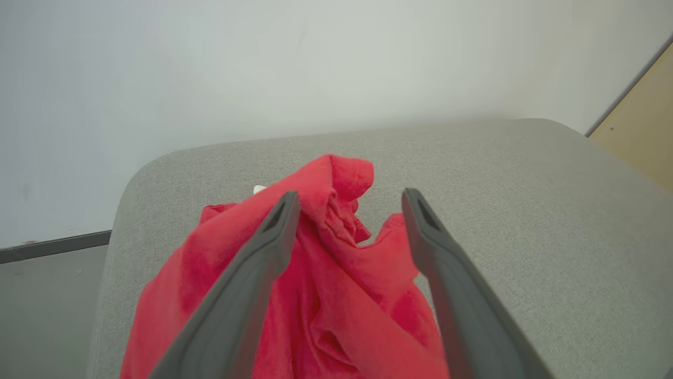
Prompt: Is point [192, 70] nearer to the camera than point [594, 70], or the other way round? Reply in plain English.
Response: The nearer one is point [192, 70].

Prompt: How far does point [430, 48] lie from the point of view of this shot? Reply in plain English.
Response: Point [430, 48] sits about 47.0 cm away.

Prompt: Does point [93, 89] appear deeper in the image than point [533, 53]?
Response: no

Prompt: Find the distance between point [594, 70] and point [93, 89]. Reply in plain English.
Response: About 102.6 cm.

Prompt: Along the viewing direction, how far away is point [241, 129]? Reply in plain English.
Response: About 50.6 cm from the camera.

